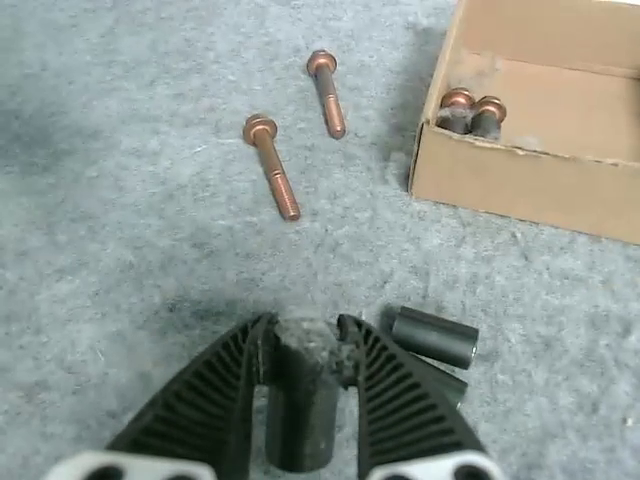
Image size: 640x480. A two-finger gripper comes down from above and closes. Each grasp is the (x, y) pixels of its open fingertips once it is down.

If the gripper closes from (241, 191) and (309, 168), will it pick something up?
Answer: Yes

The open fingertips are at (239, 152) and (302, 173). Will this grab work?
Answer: No

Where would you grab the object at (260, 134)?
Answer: [[245, 180], [301, 163]]

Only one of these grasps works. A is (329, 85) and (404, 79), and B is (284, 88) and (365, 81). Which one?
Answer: B

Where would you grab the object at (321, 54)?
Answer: [[303, 100], [354, 97]]

